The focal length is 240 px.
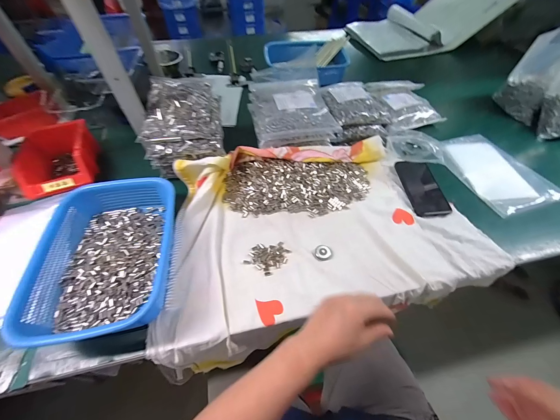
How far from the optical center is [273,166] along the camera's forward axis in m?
0.593

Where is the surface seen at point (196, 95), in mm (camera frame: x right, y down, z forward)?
(-194, -267, 566)

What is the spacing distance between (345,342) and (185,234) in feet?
1.093

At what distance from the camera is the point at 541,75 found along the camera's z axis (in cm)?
70.2

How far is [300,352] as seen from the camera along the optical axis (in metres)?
0.292

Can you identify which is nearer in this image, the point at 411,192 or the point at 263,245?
the point at 263,245

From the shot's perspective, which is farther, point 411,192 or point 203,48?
point 203,48

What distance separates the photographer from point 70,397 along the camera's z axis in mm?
869

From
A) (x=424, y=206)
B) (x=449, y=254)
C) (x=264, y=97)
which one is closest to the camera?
(x=449, y=254)

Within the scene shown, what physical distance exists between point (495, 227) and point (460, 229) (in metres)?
0.085

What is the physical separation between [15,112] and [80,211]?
483 millimetres

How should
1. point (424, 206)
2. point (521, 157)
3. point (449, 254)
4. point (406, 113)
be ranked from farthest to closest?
point (521, 157) → point (406, 113) → point (424, 206) → point (449, 254)

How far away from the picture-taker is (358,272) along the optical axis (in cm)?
45.4

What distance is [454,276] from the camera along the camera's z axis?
45.3 cm

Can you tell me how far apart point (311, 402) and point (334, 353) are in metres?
0.331

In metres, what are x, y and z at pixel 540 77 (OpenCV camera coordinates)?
(0.752, -0.384, 0.705)

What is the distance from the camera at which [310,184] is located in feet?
1.879

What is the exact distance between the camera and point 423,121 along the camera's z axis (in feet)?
2.365

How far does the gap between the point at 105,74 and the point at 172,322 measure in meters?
0.449

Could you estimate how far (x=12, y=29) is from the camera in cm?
60.5

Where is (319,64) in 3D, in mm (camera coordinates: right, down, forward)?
(143, -532, 891)

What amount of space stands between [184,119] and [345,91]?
0.419m
